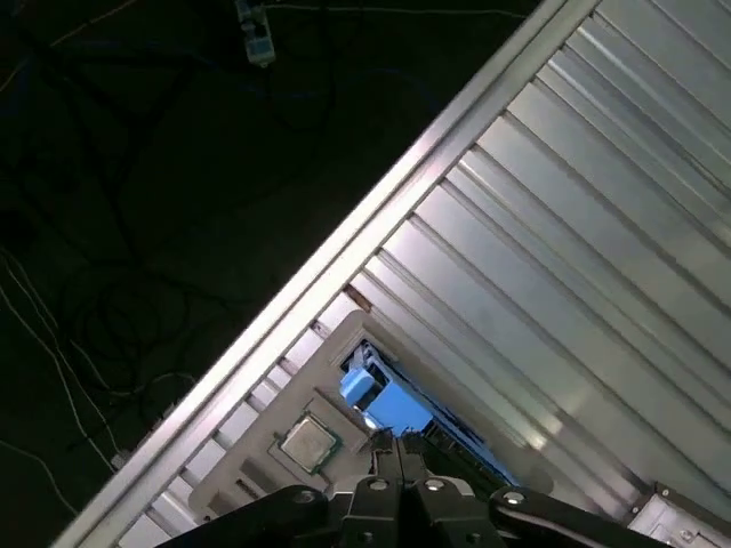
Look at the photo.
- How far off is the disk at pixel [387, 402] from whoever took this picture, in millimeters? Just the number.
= 210
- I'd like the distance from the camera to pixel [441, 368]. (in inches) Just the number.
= 14.6
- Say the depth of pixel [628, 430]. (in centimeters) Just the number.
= 37.2
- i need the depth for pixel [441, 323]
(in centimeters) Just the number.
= 37.2
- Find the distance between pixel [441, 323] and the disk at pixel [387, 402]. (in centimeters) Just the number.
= 17.1
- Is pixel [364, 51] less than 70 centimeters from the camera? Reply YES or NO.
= NO.
